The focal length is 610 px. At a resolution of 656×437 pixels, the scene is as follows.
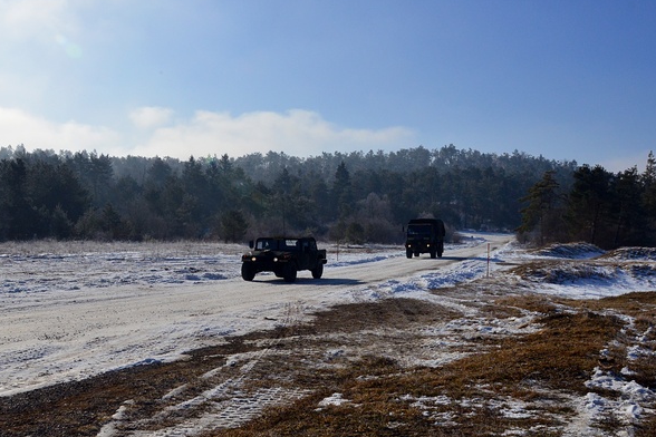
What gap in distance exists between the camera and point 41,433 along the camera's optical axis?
5971 mm

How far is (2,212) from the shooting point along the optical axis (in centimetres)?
6261

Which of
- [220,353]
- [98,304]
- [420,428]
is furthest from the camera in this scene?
[98,304]

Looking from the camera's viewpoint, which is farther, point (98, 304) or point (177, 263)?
point (177, 263)

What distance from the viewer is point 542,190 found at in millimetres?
70941

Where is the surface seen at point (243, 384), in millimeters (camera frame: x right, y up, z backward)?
(-1132, -2240, -8043)

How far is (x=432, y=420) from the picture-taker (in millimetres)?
6291

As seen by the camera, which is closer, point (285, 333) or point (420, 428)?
point (420, 428)

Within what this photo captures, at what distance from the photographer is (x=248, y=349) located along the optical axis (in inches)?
406

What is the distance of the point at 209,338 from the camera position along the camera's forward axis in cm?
1127

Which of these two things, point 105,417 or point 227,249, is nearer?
point 105,417

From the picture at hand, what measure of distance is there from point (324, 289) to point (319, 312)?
578cm

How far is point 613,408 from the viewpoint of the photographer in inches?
265

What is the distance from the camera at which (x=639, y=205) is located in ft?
211

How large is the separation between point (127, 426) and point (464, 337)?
7.49m

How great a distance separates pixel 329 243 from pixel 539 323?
5648 cm

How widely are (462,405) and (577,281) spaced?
2160 centimetres

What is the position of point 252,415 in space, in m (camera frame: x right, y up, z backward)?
(-0.85, -2.22, -6.69)

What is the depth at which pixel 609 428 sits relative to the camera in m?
6.03

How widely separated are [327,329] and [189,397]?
557cm

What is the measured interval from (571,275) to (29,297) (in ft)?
71.1

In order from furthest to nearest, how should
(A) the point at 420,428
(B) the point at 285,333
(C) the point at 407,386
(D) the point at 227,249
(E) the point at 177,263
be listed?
(D) the point at 227,249, (E) the point at 177,263, (B) the point at 285,333, (C) the point at 407,386, (A) the point at 420,428

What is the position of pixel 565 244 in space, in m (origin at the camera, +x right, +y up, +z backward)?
(19.94, -2.28, -50.61)
